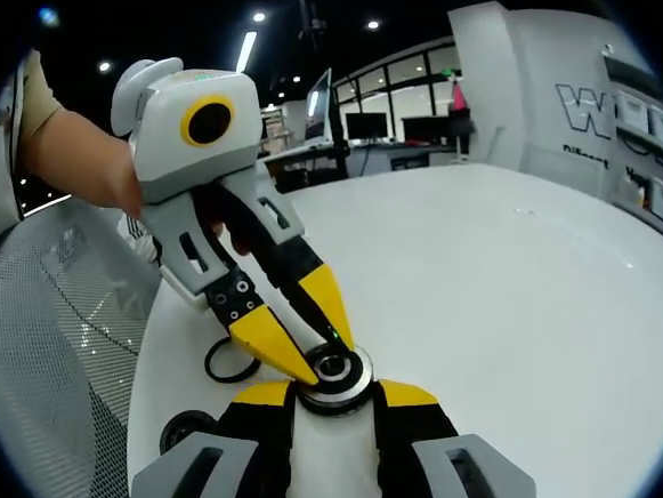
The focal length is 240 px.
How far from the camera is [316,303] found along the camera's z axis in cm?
12.1

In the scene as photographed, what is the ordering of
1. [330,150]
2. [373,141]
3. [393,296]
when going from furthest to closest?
[373,141] → [330,150] → [393,296]

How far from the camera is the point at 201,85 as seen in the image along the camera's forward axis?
8.2 cm

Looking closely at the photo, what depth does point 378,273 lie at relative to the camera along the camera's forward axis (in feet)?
0.74

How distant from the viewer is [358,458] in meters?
0.08

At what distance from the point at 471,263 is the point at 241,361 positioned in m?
0.23

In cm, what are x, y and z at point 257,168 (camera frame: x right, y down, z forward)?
(-4.8, -5.3, 14.7)

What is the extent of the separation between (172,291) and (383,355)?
247 mm

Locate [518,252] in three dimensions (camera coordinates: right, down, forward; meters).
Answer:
(0.220, 0.002, 0.222)

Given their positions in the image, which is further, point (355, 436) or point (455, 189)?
point (455, 189)

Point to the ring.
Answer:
(361, 388)

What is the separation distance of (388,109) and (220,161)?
421.4cm

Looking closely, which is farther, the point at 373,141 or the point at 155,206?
the point at 373,141

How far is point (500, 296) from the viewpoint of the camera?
16.7cm

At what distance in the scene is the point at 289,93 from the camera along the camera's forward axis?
164.99 inches

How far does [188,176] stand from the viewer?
10.6 cm

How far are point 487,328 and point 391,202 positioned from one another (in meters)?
0.32

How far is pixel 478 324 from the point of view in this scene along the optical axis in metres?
0.15

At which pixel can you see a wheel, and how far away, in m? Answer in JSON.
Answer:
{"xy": [334, 371], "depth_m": 0.112}
